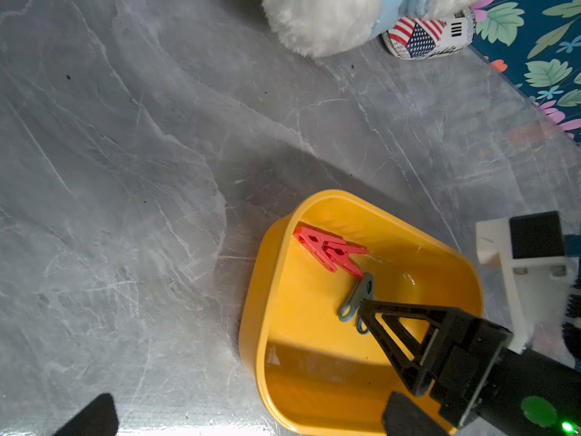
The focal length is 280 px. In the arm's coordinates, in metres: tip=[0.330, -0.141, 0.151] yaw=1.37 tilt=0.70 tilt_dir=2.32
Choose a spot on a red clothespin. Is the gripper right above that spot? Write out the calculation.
Red clothespin: pixel (336, 249)
Where the gripper would land: (180, 333)
Error right in the image: about 0.143 m
Error up in the image: about 0.065 m
Image right, in the arm's axes = (cos(yaw), sin(yaw)) = (cos(1.37), sin(1.37)) = (0.199, 0.980)
Image up, in the arm's axes = (-sin(yaw), cos(yaw)) = (-0.980, 0.199)
Move = error right * image right + error up * image up = 0.143 * (0.199, 0.980) + 0.065 * (-0.980, 0.199) = (-0.035, 0.153) m
Goal = tip + move = (0.330, -0.141) + (-0.035, 0.153) = (0.295, 0.012) m
Distance to move = sqrt((-0.035)^2 + 0.153^2) = 0.157 m
Lined up (within 0.02 m)? 0.157 >= 0.02, so no
